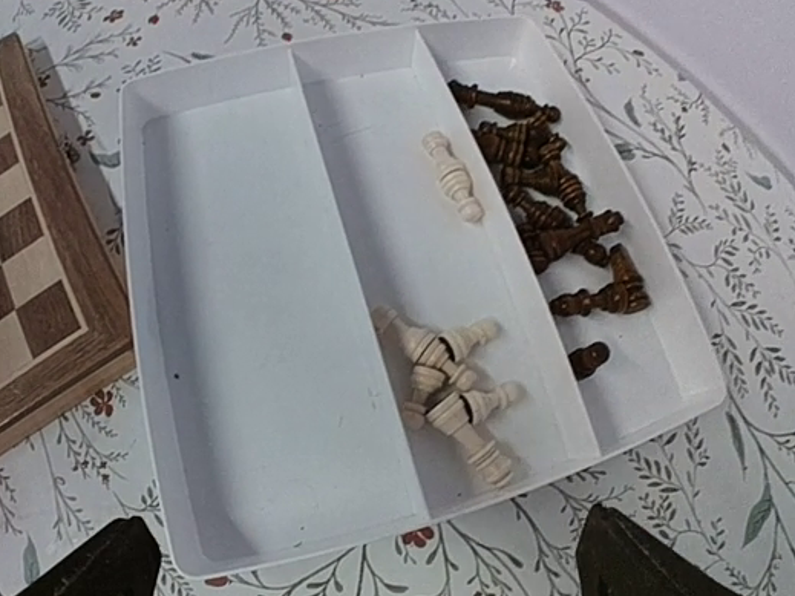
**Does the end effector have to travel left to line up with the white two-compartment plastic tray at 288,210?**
yes

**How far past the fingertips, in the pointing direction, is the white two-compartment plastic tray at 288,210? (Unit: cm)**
20.5 centimeters

